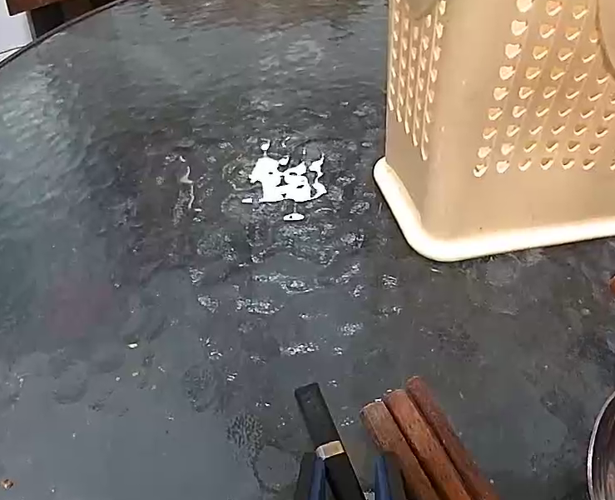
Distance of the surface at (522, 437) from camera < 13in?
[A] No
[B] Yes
B
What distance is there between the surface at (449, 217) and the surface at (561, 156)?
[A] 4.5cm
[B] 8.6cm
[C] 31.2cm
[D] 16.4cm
A
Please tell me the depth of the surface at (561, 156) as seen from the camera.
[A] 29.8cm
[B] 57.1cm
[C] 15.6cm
C
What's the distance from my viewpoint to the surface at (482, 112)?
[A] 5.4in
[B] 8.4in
A
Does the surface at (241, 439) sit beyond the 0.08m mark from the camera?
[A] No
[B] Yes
B
